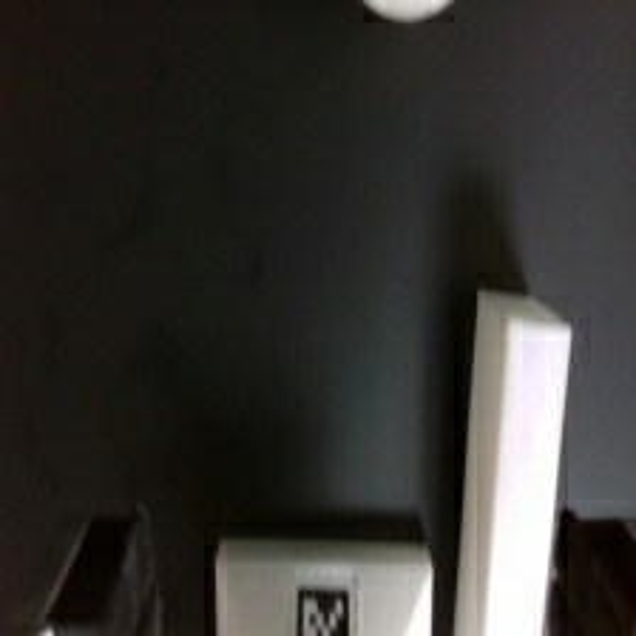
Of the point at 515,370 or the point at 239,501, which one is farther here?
the point at 239,501

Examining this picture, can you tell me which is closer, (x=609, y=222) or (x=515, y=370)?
(x=515, y=370)

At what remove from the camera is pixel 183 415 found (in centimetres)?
18.3

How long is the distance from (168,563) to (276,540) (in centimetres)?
4.6

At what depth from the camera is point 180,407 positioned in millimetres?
183

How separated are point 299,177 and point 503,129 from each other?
0.08 metres

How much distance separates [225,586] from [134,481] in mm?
45

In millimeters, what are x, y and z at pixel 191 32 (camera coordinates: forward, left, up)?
(167, 49, 59)

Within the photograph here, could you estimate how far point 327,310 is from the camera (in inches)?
7.02

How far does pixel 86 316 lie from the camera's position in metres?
0.18

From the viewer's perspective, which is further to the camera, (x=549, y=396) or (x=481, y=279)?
(x=481, y=279)

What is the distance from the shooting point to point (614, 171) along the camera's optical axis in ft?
0.56

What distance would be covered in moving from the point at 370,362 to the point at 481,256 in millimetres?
49

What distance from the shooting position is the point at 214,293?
178mm

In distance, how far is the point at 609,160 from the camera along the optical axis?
6.74 inches

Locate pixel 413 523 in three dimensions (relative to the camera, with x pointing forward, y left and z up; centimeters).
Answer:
(18.7, -3.8, -5.0)

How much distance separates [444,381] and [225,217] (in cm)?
9.5

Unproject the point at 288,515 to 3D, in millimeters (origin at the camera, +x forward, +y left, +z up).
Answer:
(188, 14, -48)

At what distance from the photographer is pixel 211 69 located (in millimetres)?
169

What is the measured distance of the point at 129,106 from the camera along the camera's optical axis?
17.1cm

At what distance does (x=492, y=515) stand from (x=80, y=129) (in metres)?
0.17
